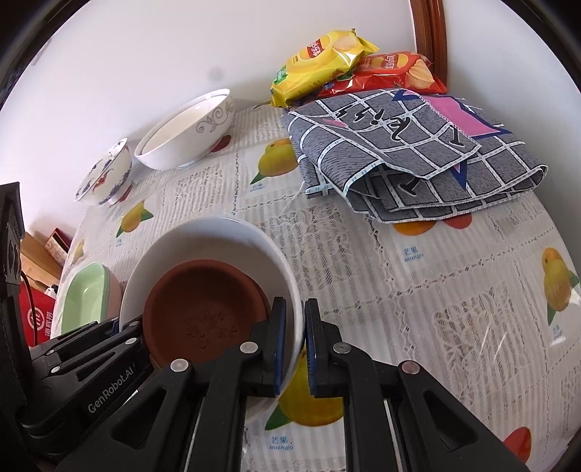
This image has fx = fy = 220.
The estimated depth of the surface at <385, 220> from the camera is 15.4 centimetres.
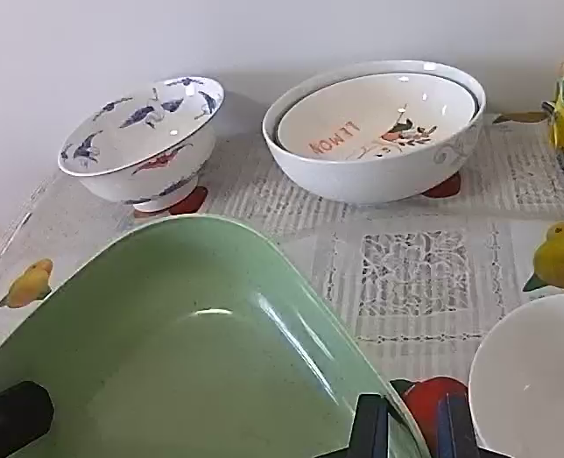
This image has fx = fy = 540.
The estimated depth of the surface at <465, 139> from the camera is 39.7 centimetres.
